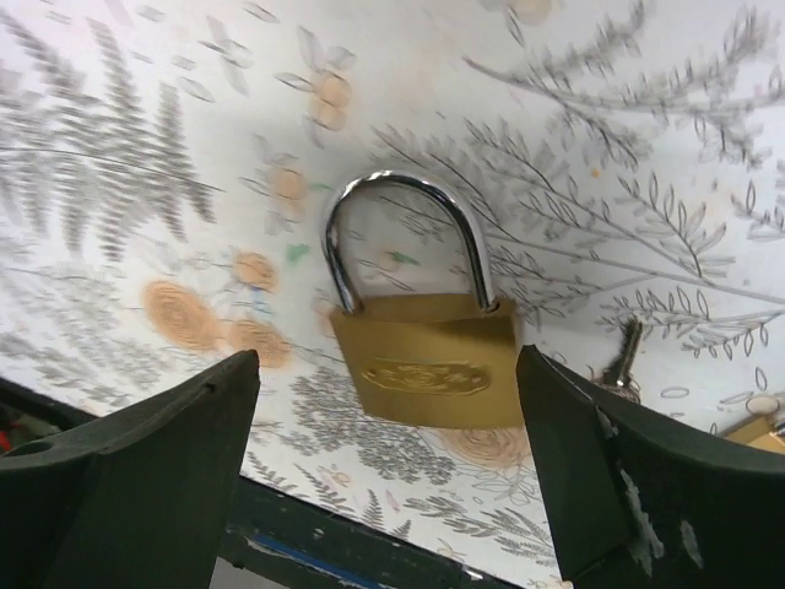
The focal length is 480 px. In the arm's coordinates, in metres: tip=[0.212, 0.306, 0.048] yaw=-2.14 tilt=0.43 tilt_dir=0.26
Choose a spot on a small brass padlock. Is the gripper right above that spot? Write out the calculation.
Small brass padlock: at (432, 358)
Going straight down, the gripper lands at: (403, 333)
Error right in the picture ≈ 0.011 m
Error up in the picture ≈ -0.007 m
Picture right, in the arm's axes = (cos(yaw), sin(yaw)) = (cos(-2.14), sin(-2.14)) = (-0.539, -0.842)
Picture up, in the arm's axes = (-sin(yaw), cos(yaw)) = (0.842, -0.539)
Move = error right × picture right + error up × picture up = 0.011 × (-0.539, -0.842) + (-0.007) × (0.842, -0.539) = (-0.012, -0.005) m
New position = tip + move = (0.212, 0.306) + (-0.012, -0.005) = (0.200, 0.301) m
Distance to move = √((-0.012)² + (-0.005)²) = 0.013 m
Lined up (within 0.02 m)? 0.013 < 0.02, so yes
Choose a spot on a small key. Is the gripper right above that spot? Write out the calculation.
Small key: at (617, 377)
Going straight down, the gripper lands at: (403, 333)
Error right in the picture ≈ 0.071 m
Error up in the picture ≈ -0.015 m
Picture right, in the arm's axes = (cos(yaw), sin(yaw)) = (cos(-2.14), sin(-2.14)) = (-0.539, -0.842)
Picture up, in the arm's axes = (-sin(yaw), cos(yaw)) = (0.842, -0.539)
Move = error right × picture right + error up × picture up = 0.071 × (-0.539, -0.842) + (-0.015) × (0.842, -0.539) = (-0.051, -0.052) m
New position = tip + move = (0.212, 0.306) + (-0.051, -0.052) = (0.161, 0.254) m
Distance to move = √((-0.051)² + (-0.052)²) = 0.073 m
Lined up (within 0.02 m)? 0.073 ≥ 0.02, so no
